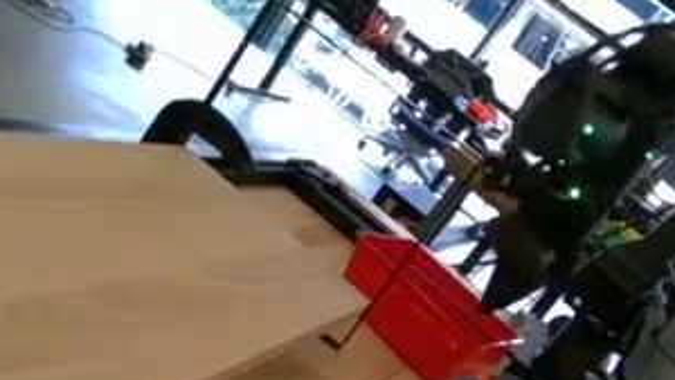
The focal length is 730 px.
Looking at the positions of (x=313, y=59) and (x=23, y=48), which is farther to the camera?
(x=313, y=59)

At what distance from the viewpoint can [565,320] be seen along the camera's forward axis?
0.76 meters

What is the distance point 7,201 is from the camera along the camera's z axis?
38.3 centimetres

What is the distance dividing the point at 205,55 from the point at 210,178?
3431 mm

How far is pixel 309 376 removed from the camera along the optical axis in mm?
495

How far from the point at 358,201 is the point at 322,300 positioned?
1.244 ft

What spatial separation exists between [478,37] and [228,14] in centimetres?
131.4

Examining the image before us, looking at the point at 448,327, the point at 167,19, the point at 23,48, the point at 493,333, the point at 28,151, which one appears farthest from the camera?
the point at 167,19

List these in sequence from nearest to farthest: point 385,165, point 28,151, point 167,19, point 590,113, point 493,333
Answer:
point 28,151 < point 590,113 < point 493,333 < point 385,165 < point 167,19

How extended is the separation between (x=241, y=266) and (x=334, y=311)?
70 millimetres

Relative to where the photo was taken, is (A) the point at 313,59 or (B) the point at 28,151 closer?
(B) the point at 28,151

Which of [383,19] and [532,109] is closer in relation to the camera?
[532,109]

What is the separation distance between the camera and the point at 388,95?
11.566 feet

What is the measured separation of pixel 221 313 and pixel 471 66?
3163 mm

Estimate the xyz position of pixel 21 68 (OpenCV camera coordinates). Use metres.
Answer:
(-1.125, -0.423, 2.823)

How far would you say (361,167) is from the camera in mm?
3546

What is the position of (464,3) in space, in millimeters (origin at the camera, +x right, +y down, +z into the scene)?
(612, -877, 3549)

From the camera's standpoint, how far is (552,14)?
344.5 centimetres

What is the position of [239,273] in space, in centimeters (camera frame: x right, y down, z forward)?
(-6.1, 5.4, 46.7)

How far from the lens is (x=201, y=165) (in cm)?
59.2

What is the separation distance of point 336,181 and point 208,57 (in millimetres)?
3159

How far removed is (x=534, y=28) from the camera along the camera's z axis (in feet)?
11.39

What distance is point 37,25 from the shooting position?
3314 mm
